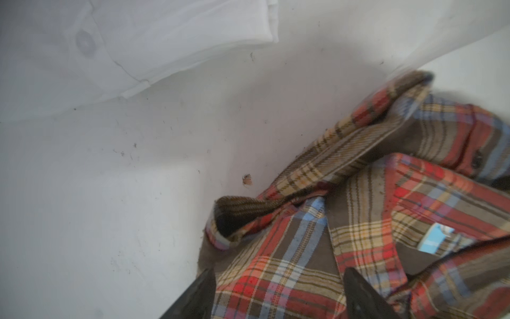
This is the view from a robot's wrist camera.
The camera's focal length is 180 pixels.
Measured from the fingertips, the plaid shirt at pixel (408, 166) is one hundred eight millimetres away.
